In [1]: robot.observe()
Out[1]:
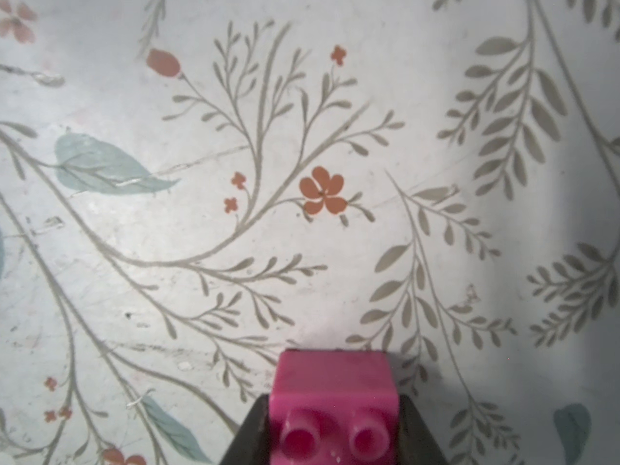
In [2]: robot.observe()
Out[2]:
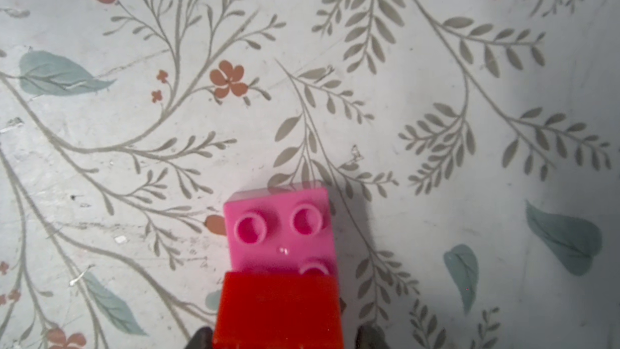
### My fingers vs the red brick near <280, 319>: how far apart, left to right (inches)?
left by 0.1 inches

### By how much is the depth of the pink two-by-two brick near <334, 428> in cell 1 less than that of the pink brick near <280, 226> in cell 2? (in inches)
0.8 inches

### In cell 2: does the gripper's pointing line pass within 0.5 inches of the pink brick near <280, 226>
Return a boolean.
false

